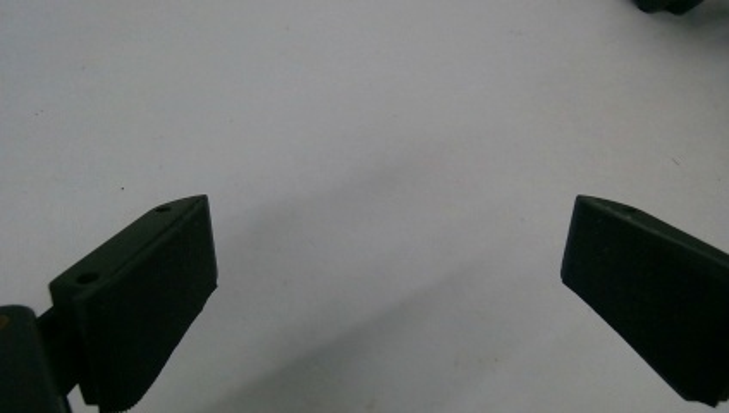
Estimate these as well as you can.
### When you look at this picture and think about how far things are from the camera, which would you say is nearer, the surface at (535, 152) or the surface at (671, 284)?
surface at (671, 284)

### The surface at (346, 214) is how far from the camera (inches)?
6

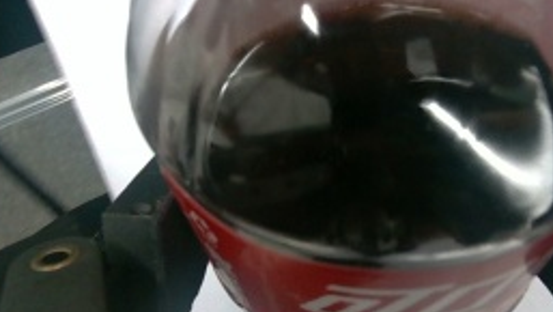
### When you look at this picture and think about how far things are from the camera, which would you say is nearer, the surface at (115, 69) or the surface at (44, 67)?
surface at (115, 69)

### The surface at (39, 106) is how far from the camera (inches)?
48

